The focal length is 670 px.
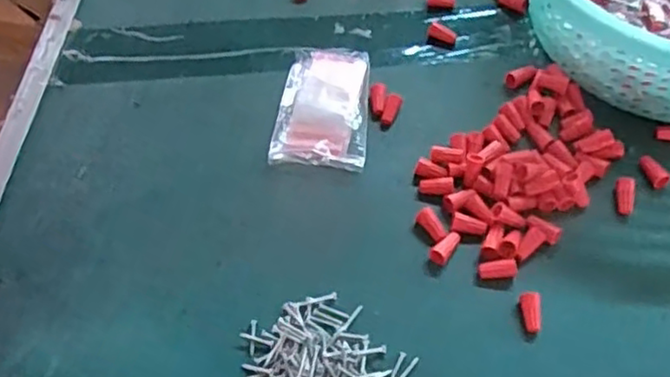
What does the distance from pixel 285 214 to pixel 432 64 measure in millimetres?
174

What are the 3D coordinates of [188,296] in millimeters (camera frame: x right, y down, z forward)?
(-93, 68, 427)

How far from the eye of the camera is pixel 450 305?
1.361 ft

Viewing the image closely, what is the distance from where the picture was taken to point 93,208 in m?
0.460

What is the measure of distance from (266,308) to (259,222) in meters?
0.062

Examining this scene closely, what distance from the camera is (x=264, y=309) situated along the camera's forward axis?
1.360 ft

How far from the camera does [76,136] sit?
1.637 feet

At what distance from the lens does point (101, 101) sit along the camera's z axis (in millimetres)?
523

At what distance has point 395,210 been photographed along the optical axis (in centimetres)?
45.1

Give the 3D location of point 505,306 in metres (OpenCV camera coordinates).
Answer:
(0.105, 0.072, 0.414)

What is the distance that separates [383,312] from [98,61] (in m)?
0.311

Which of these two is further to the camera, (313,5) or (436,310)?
(313,5)

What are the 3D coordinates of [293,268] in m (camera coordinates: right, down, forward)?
(-0.026, 0.051, 0.429)

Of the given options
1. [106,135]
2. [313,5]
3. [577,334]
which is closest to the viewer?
[577,334]

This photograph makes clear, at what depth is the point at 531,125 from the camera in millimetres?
478

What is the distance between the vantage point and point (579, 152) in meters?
0.466

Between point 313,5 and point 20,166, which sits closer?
point 20,166

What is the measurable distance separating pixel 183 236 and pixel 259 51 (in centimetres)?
17.0

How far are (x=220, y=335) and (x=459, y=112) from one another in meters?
0.237

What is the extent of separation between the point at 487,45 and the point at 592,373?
0.266 m

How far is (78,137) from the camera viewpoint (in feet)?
1.637

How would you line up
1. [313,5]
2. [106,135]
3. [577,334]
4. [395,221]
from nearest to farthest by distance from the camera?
[577,334] < [395,221] < [106,135] < [313,5]
